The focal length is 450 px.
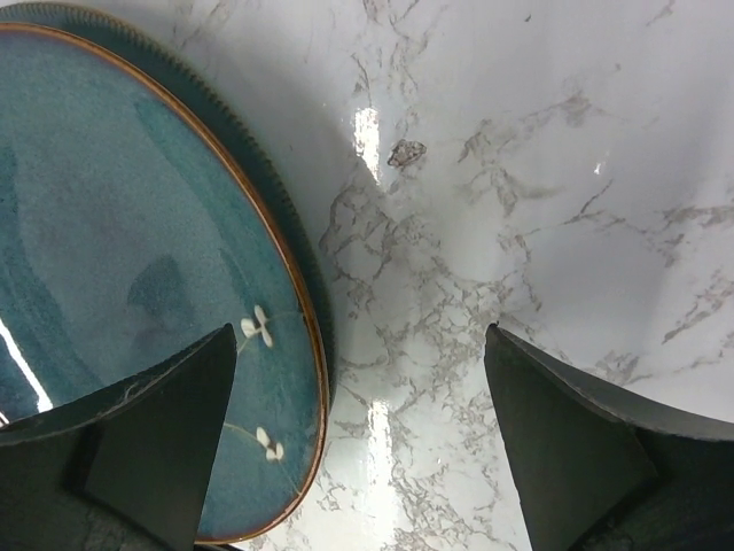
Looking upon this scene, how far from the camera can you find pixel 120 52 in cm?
13.7

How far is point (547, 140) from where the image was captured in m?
0.128

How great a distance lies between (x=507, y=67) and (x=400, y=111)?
3.3 cm

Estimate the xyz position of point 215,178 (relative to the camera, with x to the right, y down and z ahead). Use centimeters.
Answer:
(-4.5, -2.9, 13.3)

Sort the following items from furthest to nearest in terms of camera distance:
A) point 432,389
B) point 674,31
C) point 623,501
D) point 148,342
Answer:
1. point 148,342
2. point 432,389
3. point 674,31
4. point 623,501

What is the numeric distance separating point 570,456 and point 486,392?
0.254 feet

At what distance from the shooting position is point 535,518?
10.7 centimetres

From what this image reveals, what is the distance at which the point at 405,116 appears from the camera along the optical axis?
14.0 centimetres

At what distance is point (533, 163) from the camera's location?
0.432 feet

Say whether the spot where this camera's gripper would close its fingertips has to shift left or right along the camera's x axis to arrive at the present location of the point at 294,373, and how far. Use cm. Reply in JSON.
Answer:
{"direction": "left", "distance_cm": 2.2}

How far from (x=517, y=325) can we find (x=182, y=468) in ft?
0.359

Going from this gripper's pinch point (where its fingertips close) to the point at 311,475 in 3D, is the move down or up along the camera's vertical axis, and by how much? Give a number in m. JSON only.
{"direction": "down", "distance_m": 0.049}

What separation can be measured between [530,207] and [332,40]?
8.0 centimetres

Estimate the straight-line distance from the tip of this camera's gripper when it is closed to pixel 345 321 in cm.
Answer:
2.8

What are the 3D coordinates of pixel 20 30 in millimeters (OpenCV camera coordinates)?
(-103, -73, 132)

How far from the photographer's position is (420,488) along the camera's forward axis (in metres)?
0.194

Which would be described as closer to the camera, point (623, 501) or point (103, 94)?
point (623, 501)

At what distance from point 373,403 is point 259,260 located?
82mm

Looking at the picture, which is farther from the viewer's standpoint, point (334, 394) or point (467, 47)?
point (334, 394)

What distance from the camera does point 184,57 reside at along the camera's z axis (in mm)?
160

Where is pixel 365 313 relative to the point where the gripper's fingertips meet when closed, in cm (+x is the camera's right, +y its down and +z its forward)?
(0.2, -0.6, 2.3)

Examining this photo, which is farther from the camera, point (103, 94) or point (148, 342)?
point (148, 342)

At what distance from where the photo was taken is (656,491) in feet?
0.205

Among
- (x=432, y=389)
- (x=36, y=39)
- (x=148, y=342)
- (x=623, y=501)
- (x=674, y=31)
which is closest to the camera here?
(x=623, y=501)

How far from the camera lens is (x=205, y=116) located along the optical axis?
0.438ft

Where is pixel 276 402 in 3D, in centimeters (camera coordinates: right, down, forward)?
(-3.3, 4.7, 16.6)

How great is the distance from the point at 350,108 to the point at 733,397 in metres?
0.149
